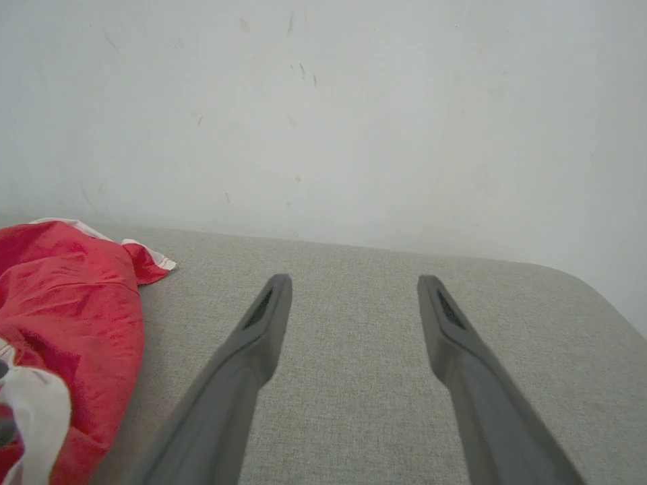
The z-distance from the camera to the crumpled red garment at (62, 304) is 25.1 cm.
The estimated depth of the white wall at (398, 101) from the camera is 48.4 cm.
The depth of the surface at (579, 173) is 48.1 cm.
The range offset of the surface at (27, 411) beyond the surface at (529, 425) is 10.7 cm.
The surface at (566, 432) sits 20.7 cm from the camera.
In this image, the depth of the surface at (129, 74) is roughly 53.4 cm.
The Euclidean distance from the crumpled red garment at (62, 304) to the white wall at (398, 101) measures 45.2 cm.
